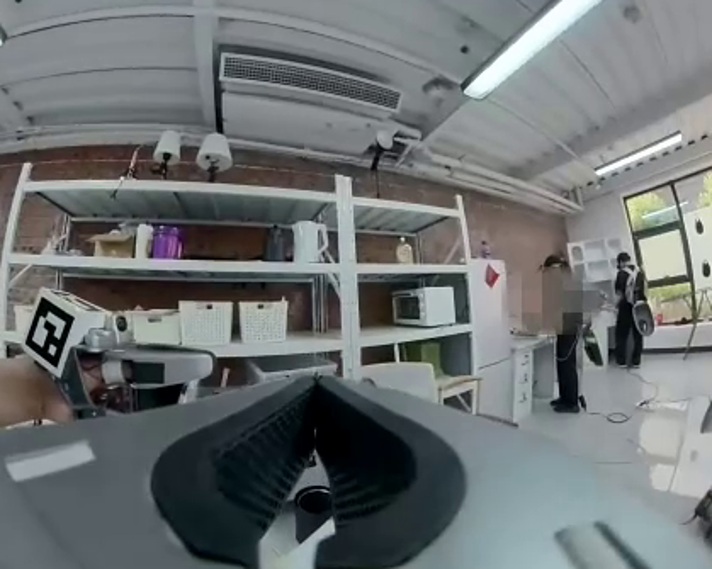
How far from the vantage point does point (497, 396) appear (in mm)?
2024

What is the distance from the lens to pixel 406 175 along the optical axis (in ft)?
8.361

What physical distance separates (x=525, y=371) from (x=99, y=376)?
2.926 meters

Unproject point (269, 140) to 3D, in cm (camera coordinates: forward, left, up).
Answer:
(182.2, 69.1, 118.2)

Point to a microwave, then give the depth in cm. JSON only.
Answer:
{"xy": [423, 306], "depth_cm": 170.9}

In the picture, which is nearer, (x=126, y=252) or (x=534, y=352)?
(x=126, y=252)

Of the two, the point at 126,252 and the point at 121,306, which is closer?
the point at 126,252

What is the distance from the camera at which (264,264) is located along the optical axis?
124.4 cm

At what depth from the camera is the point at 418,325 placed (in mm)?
1773

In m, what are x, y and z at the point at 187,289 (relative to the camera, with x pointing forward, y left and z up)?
(1.608, 1.198, -0.055)

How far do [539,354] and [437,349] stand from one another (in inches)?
59.03

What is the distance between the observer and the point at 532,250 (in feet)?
11.247

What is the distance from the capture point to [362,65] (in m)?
1.487

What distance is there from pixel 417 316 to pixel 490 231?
1969 millimetres

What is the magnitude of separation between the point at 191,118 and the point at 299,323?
2065 millimetres

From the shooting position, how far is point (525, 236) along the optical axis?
133.45 inches

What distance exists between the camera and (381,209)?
1.702 metres

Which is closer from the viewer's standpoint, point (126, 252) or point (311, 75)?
point (126, 252)
